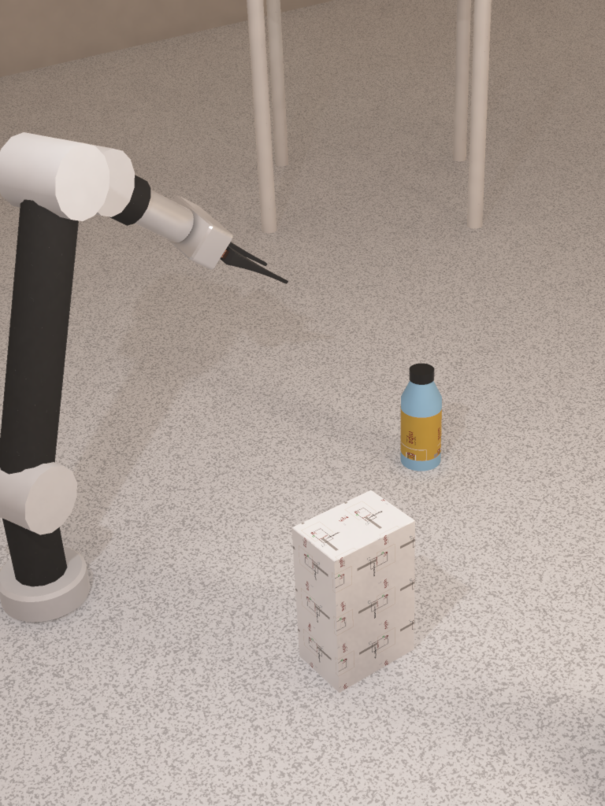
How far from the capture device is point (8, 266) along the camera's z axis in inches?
78.46

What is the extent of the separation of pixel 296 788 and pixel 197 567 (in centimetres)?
32.6

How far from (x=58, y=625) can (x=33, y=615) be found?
28 millimetres

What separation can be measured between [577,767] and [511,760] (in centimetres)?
5.6

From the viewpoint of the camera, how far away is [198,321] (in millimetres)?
1768

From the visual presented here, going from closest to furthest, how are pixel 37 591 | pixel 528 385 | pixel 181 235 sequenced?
pixel 37 591 → pixel 181 235 → pixel 528 385

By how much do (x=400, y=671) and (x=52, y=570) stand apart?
1.226 ft

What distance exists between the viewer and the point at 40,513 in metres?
1.107

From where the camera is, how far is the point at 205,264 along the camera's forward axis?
1294 mm

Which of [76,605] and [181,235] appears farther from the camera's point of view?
[181,235]

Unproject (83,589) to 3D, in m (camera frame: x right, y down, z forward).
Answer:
(-0.232, 0.197, 1.186)

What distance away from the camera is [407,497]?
52.52 inches

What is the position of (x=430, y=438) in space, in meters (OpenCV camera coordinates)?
(0.155, 0.043, 1.357)

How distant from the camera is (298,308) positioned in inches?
70.53

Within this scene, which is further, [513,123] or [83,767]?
[513,123]

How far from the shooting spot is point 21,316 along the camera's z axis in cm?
106.8

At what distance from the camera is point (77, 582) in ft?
3.849
